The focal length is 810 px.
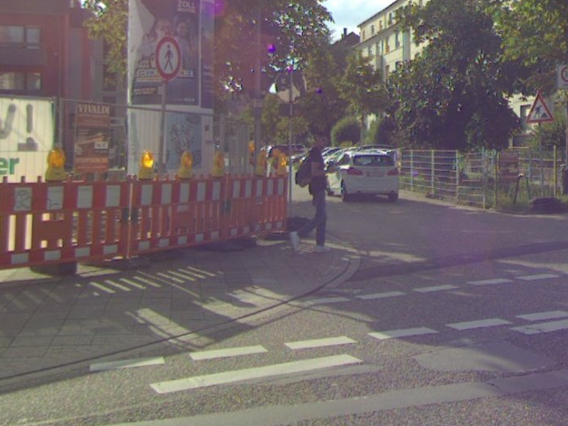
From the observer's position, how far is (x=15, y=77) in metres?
52.5

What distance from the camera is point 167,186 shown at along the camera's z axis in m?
11.1

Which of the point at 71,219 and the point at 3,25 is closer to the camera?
the point at 71,219

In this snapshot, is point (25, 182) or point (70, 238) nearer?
point (25, 182)

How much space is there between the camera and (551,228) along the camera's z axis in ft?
45.5

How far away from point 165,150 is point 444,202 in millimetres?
10904

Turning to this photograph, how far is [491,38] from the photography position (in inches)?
1065

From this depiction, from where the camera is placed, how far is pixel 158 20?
41.3 feet

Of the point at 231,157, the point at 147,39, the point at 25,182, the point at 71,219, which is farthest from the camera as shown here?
the point at 231,157

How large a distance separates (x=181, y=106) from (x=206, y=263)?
8.43ft

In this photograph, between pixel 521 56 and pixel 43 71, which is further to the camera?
pixel 43 71

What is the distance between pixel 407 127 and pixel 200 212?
19.1 meters

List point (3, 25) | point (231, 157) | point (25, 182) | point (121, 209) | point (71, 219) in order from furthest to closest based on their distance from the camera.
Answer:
point (3, 25) → point (231, 157) → point (71, 219) → point (121, 209) → point (25, 182)

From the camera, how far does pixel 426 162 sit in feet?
89.8

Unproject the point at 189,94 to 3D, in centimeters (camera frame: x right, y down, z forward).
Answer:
(-146, -179, 1289)

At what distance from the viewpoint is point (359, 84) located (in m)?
43.6

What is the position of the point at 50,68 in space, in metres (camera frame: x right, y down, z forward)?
(-14.59, -8.84, 52.31)

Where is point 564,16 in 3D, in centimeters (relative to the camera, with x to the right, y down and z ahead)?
(719, -483, 1979)

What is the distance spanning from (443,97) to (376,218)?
39.8 feet

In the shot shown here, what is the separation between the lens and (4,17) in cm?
5167

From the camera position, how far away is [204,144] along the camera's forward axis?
43.3 ft

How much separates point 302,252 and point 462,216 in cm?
642

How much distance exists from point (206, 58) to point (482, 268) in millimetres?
6100
